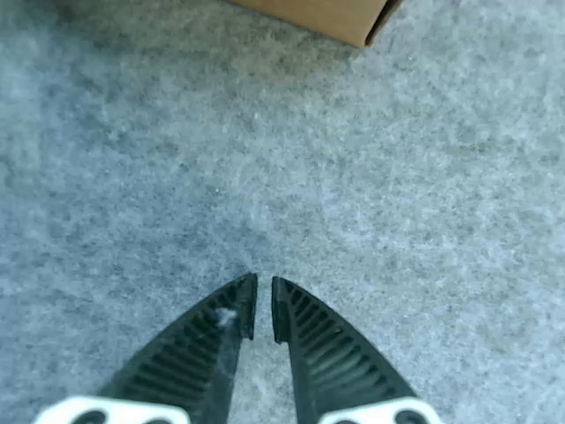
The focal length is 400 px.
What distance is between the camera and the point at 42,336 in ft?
0.40

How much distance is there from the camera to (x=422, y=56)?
147 millimetres

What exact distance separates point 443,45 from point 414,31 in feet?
0.04

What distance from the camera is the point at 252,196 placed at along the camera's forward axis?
135 millimetres

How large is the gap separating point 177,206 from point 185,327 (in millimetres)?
47

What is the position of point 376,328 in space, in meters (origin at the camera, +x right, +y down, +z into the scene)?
(0.028, 0.039, 0.136)

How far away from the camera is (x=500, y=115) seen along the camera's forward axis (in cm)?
14.8

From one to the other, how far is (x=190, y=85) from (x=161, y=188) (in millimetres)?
37

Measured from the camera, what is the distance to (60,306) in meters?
0.12

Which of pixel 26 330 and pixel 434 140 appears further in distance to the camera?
pixel 434 140

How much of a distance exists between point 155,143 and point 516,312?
13.9 centimetres

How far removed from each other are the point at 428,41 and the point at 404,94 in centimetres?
2.3

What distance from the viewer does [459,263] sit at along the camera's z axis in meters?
0.14

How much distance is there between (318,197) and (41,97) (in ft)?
0.32

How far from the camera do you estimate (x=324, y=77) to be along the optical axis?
14.2cm

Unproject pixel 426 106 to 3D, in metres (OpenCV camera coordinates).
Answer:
(0.048, -0.039, 0.145)

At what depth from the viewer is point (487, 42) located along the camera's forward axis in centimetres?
15.0

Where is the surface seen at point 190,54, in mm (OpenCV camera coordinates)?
(-36, -55, 138)

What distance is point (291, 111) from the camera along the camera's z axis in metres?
0.14
